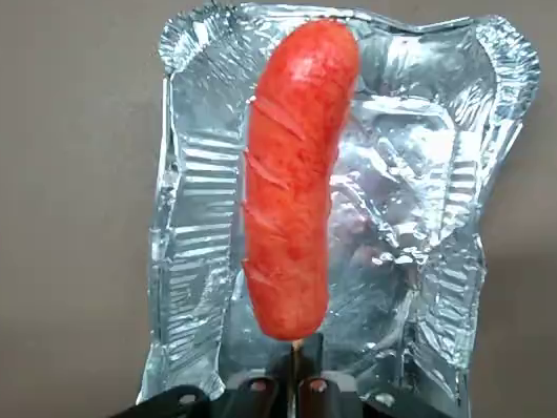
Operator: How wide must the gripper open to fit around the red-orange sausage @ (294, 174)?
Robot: About 23 mm.
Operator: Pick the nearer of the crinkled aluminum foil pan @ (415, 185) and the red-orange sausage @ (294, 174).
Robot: The red-orange sausage is closer.
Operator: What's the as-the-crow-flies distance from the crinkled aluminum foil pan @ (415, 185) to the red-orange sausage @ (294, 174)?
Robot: Around 101 mm.
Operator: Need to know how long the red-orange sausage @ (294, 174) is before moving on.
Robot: 84 mm, roughly.
